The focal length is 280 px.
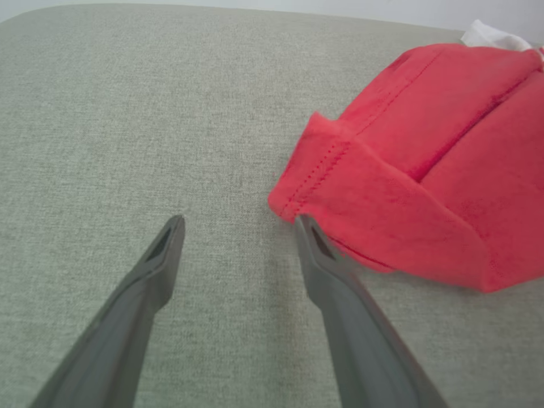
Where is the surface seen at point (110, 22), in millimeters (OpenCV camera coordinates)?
(-175, -199, 281)

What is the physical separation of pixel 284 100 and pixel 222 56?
79 millimetres

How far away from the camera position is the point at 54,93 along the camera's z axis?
0.18m

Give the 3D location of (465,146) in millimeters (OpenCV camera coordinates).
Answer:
(98, -29, 150)

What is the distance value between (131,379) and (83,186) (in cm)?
11.7

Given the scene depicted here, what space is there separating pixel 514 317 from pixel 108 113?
0.26 meters

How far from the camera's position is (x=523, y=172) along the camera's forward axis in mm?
146

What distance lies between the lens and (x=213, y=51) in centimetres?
24.0

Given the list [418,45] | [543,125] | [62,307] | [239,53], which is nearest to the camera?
[62,307]

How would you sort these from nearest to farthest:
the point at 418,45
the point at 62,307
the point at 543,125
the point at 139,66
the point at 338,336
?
the point at 338,336 < the point at 62,307 < the point at 543,125 < the point at 139,66 < the point at 418,45

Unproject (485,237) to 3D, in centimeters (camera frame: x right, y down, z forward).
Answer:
(10.1, 1.6, 13.8)

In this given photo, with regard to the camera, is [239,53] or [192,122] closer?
[192,122]

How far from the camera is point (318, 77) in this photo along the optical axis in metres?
0.23

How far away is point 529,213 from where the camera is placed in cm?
14.1

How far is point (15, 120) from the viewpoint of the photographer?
0.16m

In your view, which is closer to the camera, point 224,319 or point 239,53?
point 224,319

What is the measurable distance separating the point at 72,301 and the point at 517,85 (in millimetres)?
264

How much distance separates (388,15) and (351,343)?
1.932 feet

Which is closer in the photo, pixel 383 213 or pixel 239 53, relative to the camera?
pixel 383 213

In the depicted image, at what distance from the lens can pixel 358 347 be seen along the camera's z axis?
66 mm

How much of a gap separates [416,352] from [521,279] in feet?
0.20

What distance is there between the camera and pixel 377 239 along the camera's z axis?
4.99 inches

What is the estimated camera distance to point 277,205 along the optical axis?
12.7cm
